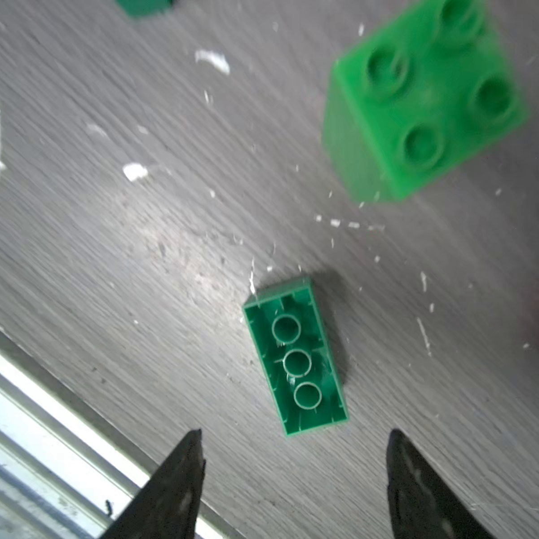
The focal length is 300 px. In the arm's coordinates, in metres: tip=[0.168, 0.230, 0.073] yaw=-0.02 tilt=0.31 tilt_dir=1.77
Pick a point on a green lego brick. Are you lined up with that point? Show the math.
Green lego brick: at (281, 313)
Going straight down, the gripper lands at: (310, 372)
Gap right in the picture: about -0.014 m
Gap up in the picture: about 0.026 m
Picture right, in the arm's axes = (cos(yaw), sin(yaw)) = (cos(-0.02), sin(-0.02)) = (1.000, -0.020)
Picture up, in the arm's axes = (-sin(yaw), cos(yaw)) = (0.020, 1.000)
Move = gap right * picture right + gap up * picture up = -0.014 * (1.000, -0.020) + 0.026 * (0.020, 1.000) = (-0.013, 0.026) m
New position = tip + move = (0.168, 0.230) + (-0.013, 0.026) = (0.155, 0.256) m
Distance to move = sqrt((-0.013)^2 + 0.026^2) = 0.029 m
Lined up (within 0.02 m)? 0.029 >= 0.02, so no
